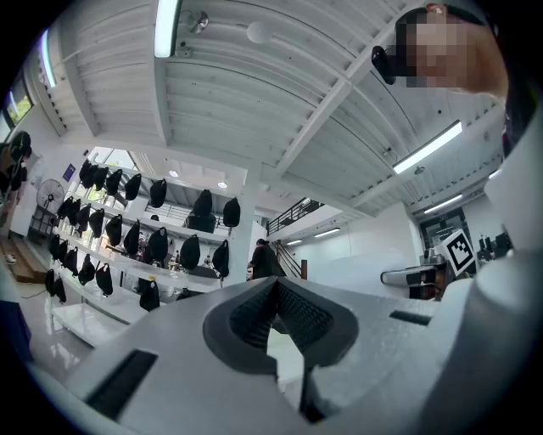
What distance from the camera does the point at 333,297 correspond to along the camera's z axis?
6.5 centimetres

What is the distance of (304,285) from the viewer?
0.308ft

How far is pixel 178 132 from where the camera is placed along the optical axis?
57.55 inches

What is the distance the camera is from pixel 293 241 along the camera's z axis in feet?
18.574

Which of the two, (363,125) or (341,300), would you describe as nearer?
(341,300)

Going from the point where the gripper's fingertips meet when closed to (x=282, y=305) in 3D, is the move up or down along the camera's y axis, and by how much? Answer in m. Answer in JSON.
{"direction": "down", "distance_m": 0.025}

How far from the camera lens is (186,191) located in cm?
114.6

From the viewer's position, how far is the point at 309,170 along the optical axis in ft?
7.027

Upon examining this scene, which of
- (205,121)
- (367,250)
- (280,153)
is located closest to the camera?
(205,121)

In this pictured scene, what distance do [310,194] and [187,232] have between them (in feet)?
6.991

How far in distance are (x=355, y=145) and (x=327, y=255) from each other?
3880 mm

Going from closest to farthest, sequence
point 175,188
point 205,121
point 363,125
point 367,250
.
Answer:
1. point 175,188
2. point 363,125
3. point 205,121
4. point 367,250

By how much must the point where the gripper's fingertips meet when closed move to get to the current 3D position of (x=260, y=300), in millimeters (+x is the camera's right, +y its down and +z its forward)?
(-17, 9, -28)

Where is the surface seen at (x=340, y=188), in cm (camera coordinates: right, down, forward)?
(143.6, -55.8, 249.1)

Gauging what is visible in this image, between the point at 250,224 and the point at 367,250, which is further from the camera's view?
the point at 367,250

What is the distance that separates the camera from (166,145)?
4.753ft

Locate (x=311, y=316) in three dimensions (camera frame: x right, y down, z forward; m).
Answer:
(0.023, 0.061, 0.063)

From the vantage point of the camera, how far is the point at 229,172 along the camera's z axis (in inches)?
77.37

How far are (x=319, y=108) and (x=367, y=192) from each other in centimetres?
214.4

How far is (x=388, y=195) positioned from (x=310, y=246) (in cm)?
350.0

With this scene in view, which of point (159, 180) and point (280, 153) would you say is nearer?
point (159, 180)

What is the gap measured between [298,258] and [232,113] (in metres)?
5.742

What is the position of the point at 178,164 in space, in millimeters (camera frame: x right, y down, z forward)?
(-2825, -1504, 3177)

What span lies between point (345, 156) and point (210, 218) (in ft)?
6.834

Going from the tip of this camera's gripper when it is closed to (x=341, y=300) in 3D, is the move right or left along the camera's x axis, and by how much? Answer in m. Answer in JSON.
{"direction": "right", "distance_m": 0.031}

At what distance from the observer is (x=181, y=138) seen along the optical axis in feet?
5.134

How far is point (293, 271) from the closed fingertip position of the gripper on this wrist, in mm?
4644
